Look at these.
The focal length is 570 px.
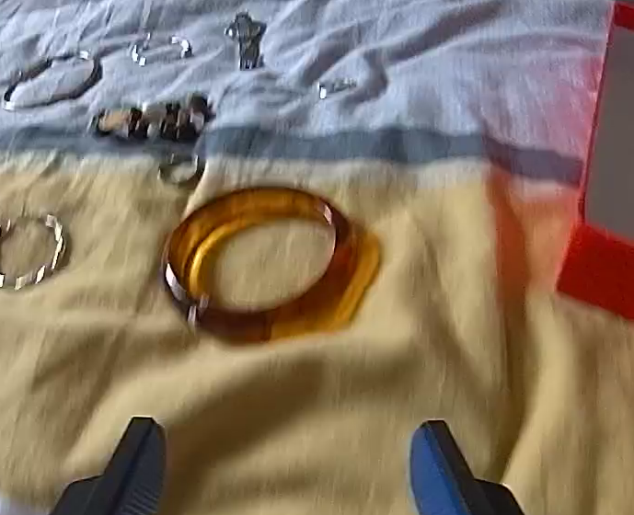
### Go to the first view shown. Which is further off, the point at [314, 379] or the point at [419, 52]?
The point at [419, 52]

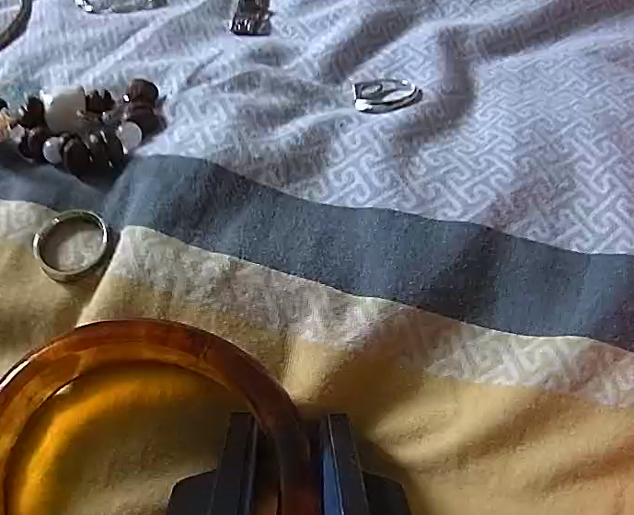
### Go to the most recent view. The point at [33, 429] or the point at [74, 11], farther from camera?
The point at [74, 11]

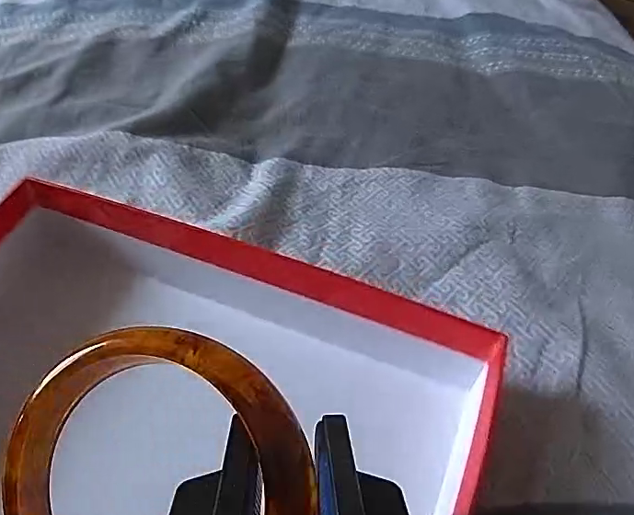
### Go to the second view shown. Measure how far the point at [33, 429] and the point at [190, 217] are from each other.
Approximately 63 mm

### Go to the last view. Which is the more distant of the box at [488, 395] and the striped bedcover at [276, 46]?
The striped bedcover

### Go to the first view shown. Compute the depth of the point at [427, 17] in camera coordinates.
Approximately 343 mm

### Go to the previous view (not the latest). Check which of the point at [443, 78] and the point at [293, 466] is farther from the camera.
The point at [443, 78]

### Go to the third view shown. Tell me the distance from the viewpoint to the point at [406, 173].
Approximately 297 mm

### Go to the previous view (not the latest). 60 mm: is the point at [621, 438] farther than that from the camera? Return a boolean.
True

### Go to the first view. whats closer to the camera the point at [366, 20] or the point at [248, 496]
The point at [248, 496]

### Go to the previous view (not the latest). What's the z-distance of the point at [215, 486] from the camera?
Approximately 86 mm

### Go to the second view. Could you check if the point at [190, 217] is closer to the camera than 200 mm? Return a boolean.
True

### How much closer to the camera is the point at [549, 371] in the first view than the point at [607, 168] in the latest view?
142 mm

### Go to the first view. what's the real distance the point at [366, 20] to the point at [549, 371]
Approximately 266 mm

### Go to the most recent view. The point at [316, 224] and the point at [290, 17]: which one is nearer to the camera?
The point at [316, 224]

